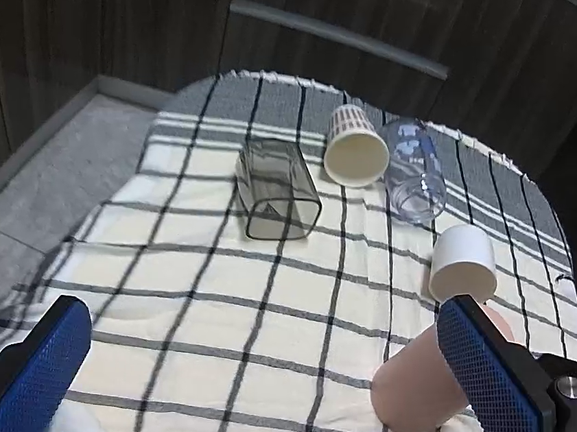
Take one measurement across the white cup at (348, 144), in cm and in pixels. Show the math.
Actual span ≈ 7.1 cm
Endpoints: (327, 141), (388, 152)
Span in pixels = sqrt((388 - 327)^2 + (152 - 141)^2) = 62 px
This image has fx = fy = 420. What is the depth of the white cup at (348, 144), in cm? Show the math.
Distance = focal length * actual span / span in pixels = 420 * 7.1 / 62 = 48.1 cm
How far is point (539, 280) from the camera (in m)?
0.434
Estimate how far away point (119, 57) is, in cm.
119.9
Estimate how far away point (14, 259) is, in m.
0.832
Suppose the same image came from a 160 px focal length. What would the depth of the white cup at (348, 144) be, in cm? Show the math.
Distance = focal length * actual span / span in pixels = 160 * 7.1 / 62 = 18.3 cm
